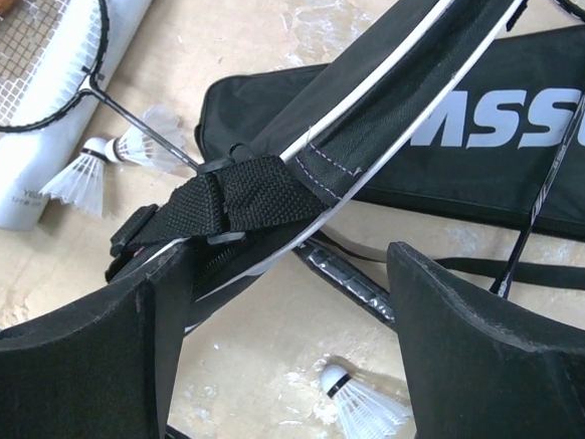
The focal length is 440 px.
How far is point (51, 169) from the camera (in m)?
0.442
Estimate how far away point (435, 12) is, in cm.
12.7
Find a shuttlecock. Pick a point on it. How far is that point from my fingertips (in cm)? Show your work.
Where the fingertips would meet: pixel (289, 249), depth ≈ 15.0 cm
Shuttlecock: pixel (74, 187), depth ≈ 42.8 cm
Forward = object depth − fingertip depth = 42.8 − 15.0 = 27.8 cm
Right of the fingertips ≈ -21.5 cm
Down from the fingertips ≈ -3.3 cm
Total distance = √(forward² + right² + down²) = √(27.8² + (-21.5)² + (-3.3)²) = 35.3 cm
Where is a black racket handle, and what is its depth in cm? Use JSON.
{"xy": [575, 122], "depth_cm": 34.3}
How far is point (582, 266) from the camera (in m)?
0.358
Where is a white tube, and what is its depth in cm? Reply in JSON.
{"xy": [30, 157], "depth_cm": 42.9}
